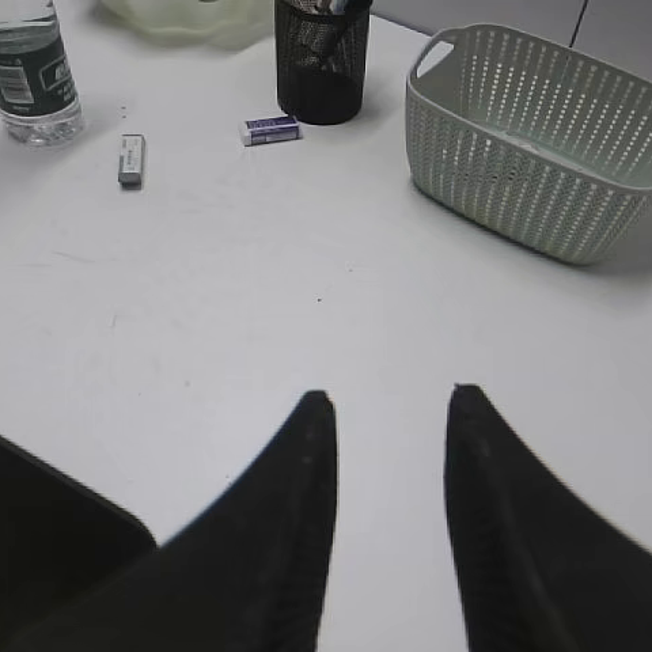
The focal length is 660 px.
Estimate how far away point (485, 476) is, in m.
0.088
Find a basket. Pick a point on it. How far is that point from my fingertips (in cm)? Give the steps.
Where the fingertips would meet: at (395, 440), depth ≈ 12.1 cm
Basket: at (552, 140), depth ≈ 58.9 cm
Ahead = object depth - fingertip depth = 58.9 - 12.1 = 46.8 cm
Right of the fingertips ≈ 13.4 cm
Down from the fingertips ≈ -16.7 cm
Straight-line distance = √(ahead² + right² + down²) = √(46.8² + 13.4² + (-16.7)²) = 51.5 cm
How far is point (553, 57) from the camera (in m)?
0.544
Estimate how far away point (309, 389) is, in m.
0.409
